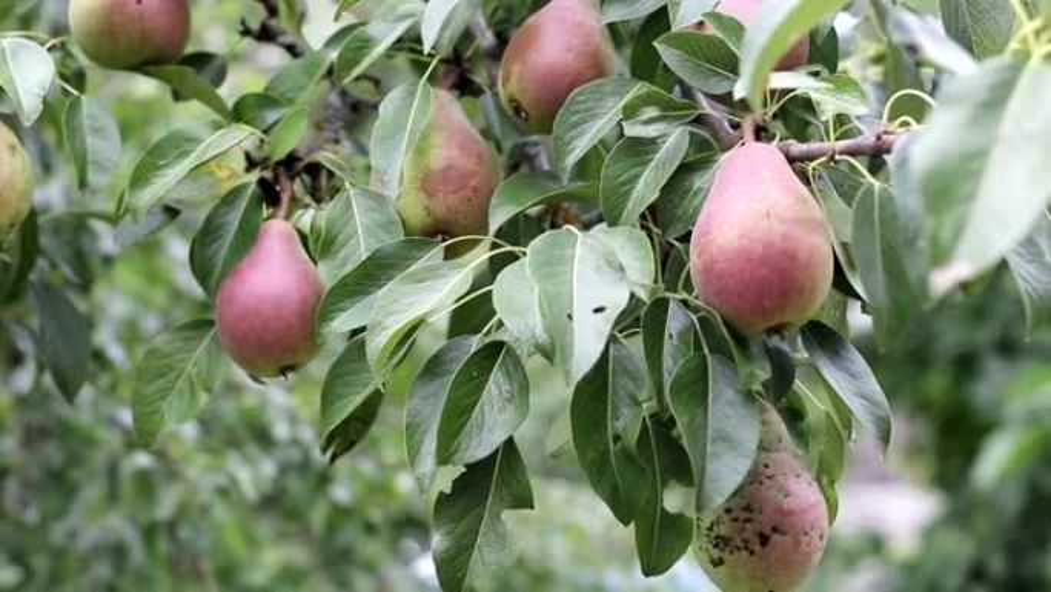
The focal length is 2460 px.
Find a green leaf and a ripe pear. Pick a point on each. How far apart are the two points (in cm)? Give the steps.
Green leaf: at (612, 429), depth ≈ 116.2 cm
Ripe pear: at (761, 243), depth ≈ 108.9 cm
Difference in the image plane ≈ 10.7 cm
Depth difference = 116.2 - 108.9 = 7.3 cm
Distance = √(difference in the image plane² + depth difference²) = √(10.7² + 7.3²) = 13.0 cm
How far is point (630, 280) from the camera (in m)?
1.112
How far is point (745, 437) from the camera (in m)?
1.115
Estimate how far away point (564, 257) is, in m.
1.118
